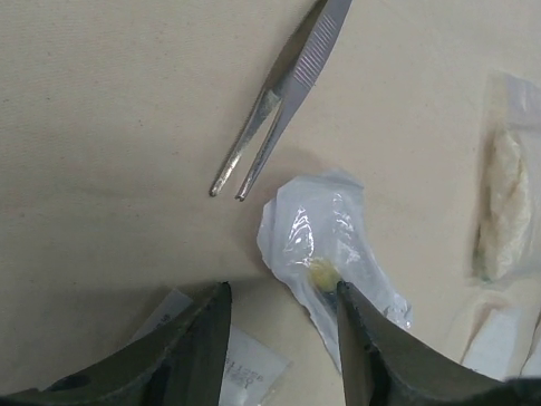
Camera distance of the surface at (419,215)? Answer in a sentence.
The distance from the camera to the surface at (419,215) comes out to 0.214 m.
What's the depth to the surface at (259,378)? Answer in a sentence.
Measured from the camera, the surface at (259,378) is 0.168 m away.
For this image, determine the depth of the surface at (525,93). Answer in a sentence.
The surface at (525,93) is at a depth of 0.253 m.
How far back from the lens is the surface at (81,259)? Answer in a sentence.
The range from the camera to the surface at (81,259) is 0.128 m.
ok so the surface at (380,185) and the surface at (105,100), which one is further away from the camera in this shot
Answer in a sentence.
Between the surface at (105,100) and the surface at (380,185), the one that lies farther from the camera is the surface at (380,185).
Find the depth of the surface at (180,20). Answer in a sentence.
The distance between the lens and the surface at (180,20) is 0.134 m.
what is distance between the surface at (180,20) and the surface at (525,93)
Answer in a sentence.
The surface at (180,20) and the surface at (525,93) are 0.218 m apart.
